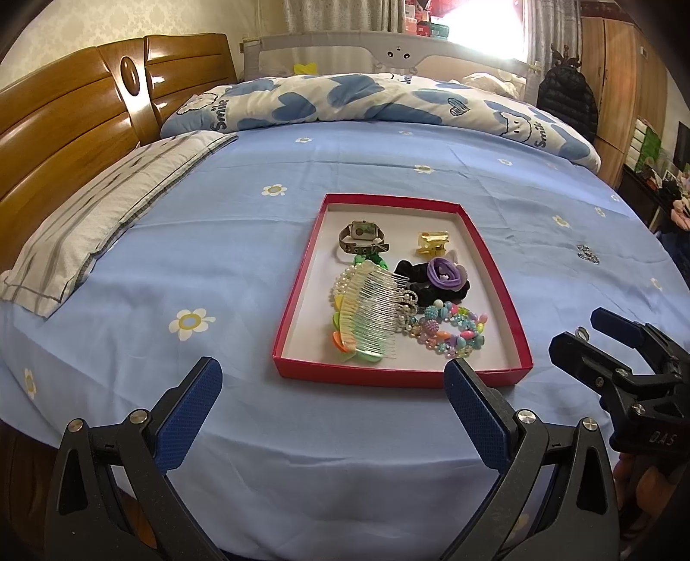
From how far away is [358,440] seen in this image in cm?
16.1

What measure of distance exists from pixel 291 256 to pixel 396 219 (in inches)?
6.47

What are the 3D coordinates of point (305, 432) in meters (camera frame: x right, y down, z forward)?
(-0.019, 0.104, 0.166)

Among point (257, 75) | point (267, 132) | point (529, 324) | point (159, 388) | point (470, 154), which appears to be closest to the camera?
point (159, 388)

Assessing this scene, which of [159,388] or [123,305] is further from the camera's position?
[123,305]

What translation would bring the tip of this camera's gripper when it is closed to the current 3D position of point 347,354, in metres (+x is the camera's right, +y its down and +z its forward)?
(0.012, 0.023, 0.081)

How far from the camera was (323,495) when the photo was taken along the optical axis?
5.23 inches

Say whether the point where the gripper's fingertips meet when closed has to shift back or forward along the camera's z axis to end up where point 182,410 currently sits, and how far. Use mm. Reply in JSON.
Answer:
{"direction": "back", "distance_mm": 58}

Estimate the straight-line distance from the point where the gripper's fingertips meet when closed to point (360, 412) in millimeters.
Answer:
77

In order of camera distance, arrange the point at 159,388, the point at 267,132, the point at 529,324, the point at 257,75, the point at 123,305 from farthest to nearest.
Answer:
the point at 257,75 > the point at 267,132 > the point at 123,305 > the point at 529,324 > the point at 159,388

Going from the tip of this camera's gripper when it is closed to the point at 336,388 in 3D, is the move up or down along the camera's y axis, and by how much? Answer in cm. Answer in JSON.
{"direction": "down", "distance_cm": 4.4}

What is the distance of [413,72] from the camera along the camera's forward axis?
3.832 ft

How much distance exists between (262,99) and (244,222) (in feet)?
2.231

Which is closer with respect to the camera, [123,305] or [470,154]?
[123,305]

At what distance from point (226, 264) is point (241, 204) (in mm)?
159

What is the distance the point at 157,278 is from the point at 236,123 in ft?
2.405

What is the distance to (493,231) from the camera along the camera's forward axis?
1.170ft

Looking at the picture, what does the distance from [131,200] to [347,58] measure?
1.497 metres

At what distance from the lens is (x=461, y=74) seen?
4.187 feet

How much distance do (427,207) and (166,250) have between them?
398mm

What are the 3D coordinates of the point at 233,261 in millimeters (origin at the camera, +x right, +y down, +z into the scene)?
(-122, -27, 311)

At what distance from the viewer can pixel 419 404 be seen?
17.9cm

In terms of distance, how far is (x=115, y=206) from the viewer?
15.02 inches

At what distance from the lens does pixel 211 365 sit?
0.328ft

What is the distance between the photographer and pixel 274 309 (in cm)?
25.4

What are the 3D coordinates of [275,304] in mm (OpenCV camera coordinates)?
(-57, 20, 260)
